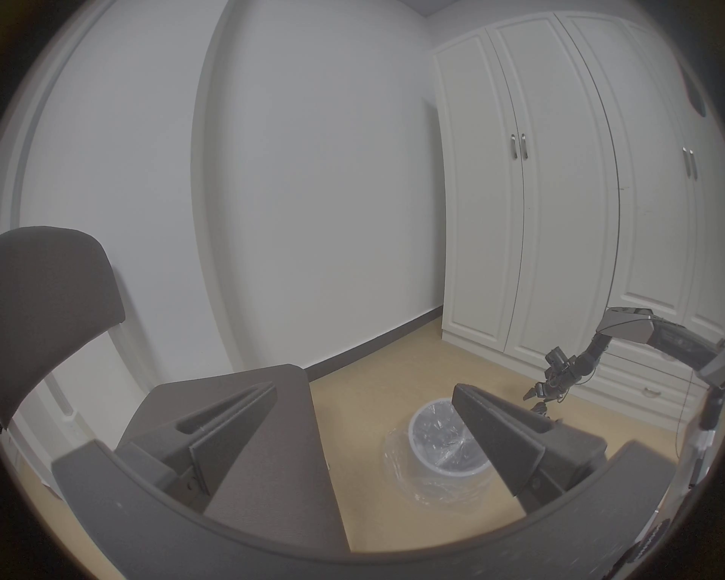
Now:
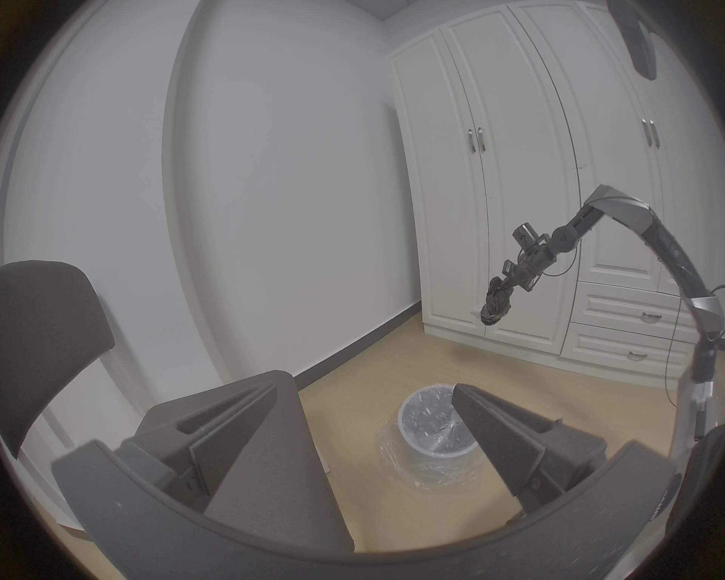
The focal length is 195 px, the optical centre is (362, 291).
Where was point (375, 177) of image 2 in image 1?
[410, 174]
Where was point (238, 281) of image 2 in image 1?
[260, 266]
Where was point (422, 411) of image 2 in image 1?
[433, 423]
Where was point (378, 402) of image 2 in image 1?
[387, 406]
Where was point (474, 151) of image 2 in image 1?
[515, 157]
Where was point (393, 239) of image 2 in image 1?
[421, 239]
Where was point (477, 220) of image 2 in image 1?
[512, 230]
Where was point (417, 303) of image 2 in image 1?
[438, 307]
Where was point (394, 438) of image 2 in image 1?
[401, 448]
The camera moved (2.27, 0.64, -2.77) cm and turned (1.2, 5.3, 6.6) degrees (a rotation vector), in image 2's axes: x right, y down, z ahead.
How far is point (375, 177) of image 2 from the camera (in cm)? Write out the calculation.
In image 1: (410, 174)
Lens distortion: too large to triangulate
Depth by eye ~ 105.8 cm
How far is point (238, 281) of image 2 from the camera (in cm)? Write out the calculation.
In image 1: (260, 266)
Lens distortion: too large to triangulate
Depth by eye ~ 67.0 cm
